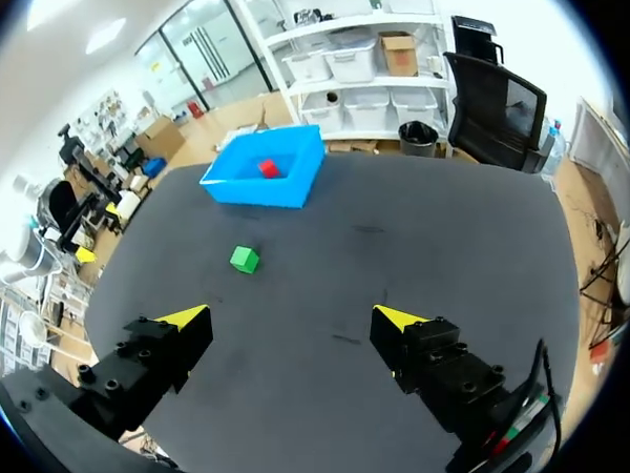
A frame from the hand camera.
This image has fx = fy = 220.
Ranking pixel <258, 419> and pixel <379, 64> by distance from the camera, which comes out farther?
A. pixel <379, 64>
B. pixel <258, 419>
A. pixel <379, 64>
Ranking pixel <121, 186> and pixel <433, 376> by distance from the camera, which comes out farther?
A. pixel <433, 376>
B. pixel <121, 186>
B. pixel <121, 186>
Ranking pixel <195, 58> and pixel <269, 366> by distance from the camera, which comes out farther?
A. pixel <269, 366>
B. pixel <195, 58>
B. pixel <195, 58>
